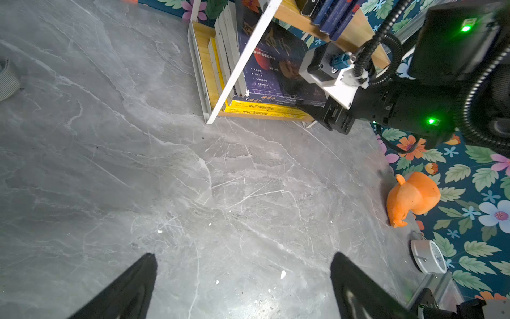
For alignment with the navy book at 275,83, would you move the gripper left or right? right
Range to the white post at 268,15, in millimeters? 170
Relative to the gripper's current aim, how far over and up or down is the dark book at 340,30, in millimeters? right 110 / up 121
Estimate the camera's range to the navy book at 275,83. (Unit: millimeters) 302
